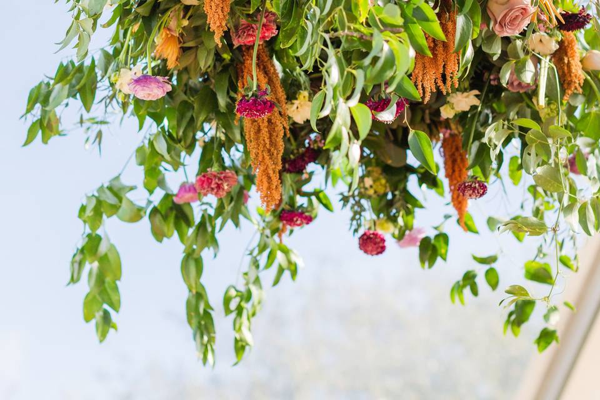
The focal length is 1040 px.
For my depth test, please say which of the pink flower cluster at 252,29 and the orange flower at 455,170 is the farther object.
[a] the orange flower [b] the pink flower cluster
[a]
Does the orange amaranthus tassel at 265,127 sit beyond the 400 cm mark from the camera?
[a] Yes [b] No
[b]
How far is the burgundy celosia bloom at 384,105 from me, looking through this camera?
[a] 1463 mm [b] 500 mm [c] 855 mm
[a]
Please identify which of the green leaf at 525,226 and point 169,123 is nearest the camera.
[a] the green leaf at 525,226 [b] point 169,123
[a]
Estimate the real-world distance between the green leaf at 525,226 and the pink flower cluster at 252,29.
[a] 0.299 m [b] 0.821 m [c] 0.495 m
[c]
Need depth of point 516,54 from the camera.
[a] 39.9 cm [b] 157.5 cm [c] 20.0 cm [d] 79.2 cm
[b]
